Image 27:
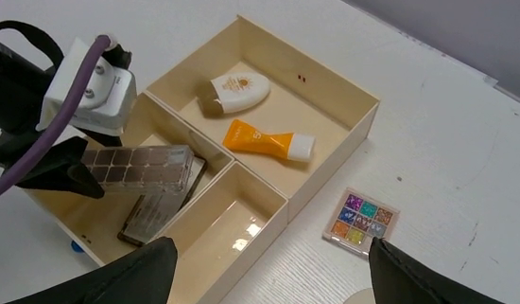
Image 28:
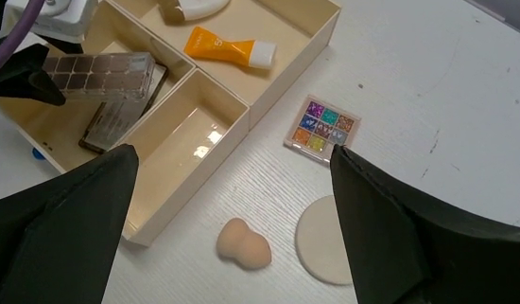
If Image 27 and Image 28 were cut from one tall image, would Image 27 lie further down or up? Up
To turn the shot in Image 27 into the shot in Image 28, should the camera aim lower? Yes
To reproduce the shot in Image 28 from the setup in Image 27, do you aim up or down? Down
